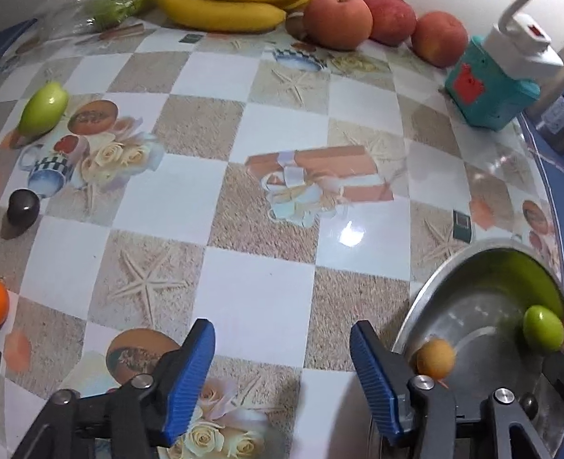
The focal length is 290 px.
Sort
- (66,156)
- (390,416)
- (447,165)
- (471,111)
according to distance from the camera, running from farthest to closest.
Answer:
(471,111) > (447,165) > (66,156) > (390,416)

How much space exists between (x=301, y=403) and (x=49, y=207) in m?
0.220

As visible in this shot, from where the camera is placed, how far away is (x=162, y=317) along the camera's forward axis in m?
0.153

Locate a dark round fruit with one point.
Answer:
(23, 208)

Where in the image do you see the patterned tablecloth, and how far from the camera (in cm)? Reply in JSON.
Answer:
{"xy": [260, 308], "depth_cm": 16.3}

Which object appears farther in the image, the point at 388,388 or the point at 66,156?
the point at 66,156

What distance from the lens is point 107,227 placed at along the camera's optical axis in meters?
0.168

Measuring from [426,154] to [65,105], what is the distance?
0.320 meters

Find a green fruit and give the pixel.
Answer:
[43, 108]

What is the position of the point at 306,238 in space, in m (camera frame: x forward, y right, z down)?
(0.183, 0.015, 0.006)

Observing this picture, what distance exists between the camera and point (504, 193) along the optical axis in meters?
0.230

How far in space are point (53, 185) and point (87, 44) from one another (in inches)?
8.25

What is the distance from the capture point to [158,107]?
210 millimetres

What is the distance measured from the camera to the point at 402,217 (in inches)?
7.80

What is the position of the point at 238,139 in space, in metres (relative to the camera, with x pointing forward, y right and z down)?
(0.205, -0.032, -0.066)

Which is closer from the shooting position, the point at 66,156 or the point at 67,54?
the point at 66,156

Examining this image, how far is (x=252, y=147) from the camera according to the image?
20.4cm

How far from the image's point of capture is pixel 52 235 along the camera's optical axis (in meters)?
0.160

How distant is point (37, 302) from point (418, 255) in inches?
10.55

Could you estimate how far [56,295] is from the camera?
5.72 inches
